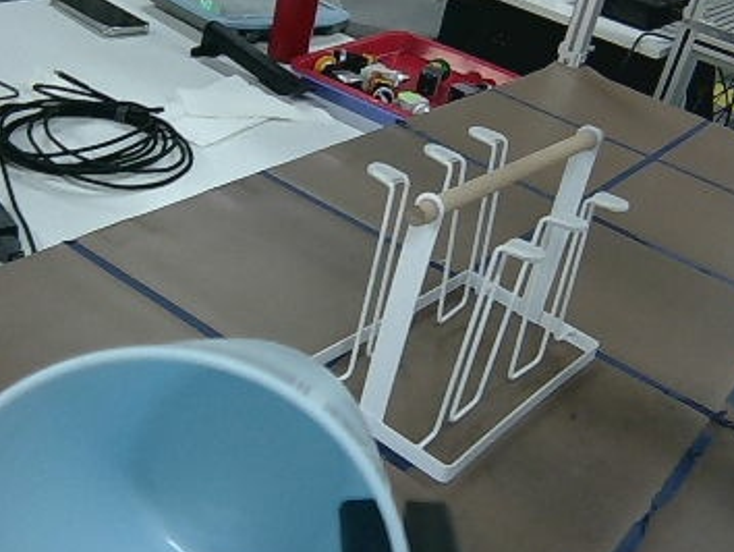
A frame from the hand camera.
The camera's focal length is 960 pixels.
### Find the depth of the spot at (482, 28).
209.6 cm

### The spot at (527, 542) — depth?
60.4 cm

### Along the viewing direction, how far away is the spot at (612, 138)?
123.6 cm

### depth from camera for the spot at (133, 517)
20.4 cm

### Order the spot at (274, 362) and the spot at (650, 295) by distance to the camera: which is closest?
the spot at (274, 362)

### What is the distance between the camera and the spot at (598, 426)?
71.7 cm

